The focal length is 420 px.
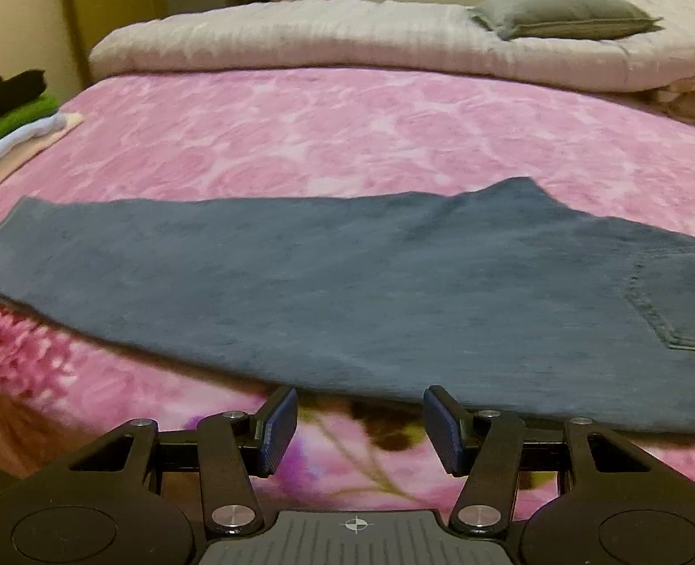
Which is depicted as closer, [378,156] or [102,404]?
[102,404]

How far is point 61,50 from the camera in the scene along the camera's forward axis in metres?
1.526

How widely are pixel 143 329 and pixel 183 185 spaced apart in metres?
0.245

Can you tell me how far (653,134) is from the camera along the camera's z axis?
1.909 feet

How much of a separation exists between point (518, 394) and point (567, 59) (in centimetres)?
77.0

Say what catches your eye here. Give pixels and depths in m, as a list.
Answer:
- grey pillow (565,10): 0.666 m
- rolled pale duvet (357,41): 0.760 m

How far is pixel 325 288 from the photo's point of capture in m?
0.304

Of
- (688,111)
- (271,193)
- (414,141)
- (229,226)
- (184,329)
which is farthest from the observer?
(688,111)

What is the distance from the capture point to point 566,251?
309 millimetres

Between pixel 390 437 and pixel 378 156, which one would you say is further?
pixel 378 156

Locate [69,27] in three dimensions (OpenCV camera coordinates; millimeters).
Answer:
(-1433, -1324, 1485)

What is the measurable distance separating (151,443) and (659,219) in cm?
52.7

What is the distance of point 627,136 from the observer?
56.8cm

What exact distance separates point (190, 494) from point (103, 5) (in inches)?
90.10

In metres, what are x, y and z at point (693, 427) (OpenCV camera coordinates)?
(0.220, 0.090, 0.185)

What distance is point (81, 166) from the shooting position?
55.9cm

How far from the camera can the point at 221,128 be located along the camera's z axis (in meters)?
0.606

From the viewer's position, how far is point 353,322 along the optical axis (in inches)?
10.89
